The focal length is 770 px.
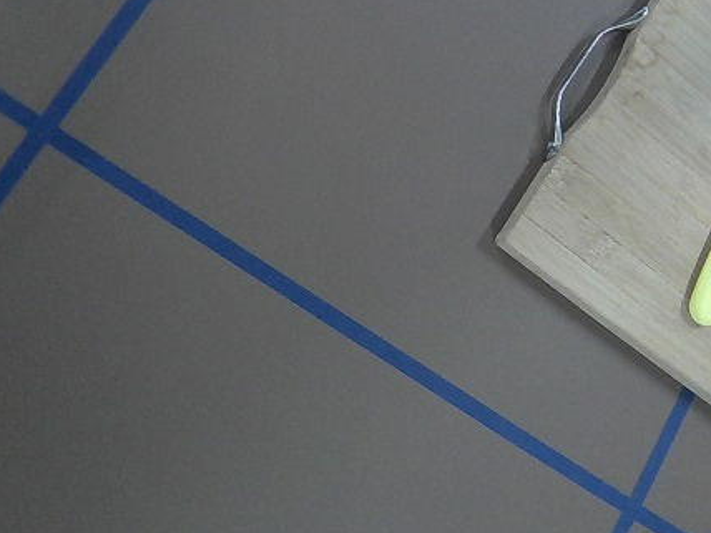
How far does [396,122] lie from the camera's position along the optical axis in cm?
44.5

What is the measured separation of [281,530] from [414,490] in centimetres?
7.7

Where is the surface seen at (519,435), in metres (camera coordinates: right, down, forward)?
(0.097, 0.100, 0.457)

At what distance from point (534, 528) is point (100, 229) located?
29.9cm

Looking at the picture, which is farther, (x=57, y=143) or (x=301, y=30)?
(x=301, y=30)

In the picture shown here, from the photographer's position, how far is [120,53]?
1.363 ft

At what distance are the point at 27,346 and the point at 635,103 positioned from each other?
0.369 m

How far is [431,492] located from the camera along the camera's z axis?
446 millimetres

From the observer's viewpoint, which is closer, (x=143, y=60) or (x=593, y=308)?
(x=143, y=60)

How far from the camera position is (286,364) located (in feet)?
1.412

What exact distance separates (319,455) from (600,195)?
223 millimetres

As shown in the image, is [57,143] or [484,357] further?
[484,357]

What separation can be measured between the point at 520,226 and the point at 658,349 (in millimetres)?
115

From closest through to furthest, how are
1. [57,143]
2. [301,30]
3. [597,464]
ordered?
1. [57,143]
2. [301,30]
3. [597,464]

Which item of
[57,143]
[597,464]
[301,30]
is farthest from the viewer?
[597,464]

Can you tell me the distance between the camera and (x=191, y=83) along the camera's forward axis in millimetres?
422

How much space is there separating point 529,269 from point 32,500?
11.68 inches

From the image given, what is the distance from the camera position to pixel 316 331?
434 millimetres

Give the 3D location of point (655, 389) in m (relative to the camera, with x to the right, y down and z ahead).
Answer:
(0.187, 0.077, 0.476)

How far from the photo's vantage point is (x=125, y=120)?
0.415m

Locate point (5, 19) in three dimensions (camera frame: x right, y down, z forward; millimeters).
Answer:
(-181, -128, 404)

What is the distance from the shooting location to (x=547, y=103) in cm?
46.4

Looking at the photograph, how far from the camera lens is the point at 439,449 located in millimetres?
447
